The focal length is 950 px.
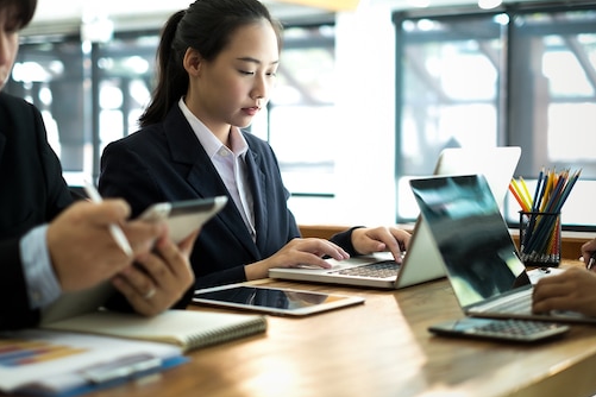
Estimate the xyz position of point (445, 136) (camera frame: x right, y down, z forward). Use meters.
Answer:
(1.50, -0.63, 9.67)

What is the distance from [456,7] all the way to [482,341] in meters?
8.15

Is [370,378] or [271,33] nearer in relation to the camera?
[370,378]

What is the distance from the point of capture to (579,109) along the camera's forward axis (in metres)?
9.02

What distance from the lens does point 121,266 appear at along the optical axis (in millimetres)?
1174

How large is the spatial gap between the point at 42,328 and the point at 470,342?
2.06 feet

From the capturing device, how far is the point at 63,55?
11699 mm

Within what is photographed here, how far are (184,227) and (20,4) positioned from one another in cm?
39

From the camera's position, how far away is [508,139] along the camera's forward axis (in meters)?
9.13

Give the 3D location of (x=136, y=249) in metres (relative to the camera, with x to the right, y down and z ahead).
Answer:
(-0.20, 0.06, 1.17)

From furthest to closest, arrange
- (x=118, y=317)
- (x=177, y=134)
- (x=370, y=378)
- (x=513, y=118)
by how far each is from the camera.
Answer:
(x=513, y=118), (x=177, y=134), (x=118, y=317), (x=370, y=378)

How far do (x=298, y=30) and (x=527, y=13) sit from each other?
243cm

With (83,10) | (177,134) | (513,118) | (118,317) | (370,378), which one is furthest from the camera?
(83,10)

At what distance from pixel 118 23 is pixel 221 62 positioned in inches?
355

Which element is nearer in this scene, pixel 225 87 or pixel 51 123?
pixel 225 87

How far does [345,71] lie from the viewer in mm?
9478

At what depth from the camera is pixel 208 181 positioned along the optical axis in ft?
7.95

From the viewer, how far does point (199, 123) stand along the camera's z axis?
251cm

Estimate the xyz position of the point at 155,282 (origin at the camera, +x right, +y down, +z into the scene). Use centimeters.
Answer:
(-21, 12, 139)

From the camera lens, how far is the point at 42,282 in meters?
1.22

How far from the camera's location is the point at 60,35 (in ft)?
37.8

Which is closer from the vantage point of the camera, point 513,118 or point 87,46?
point 513,118

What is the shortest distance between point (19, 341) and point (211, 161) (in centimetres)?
128
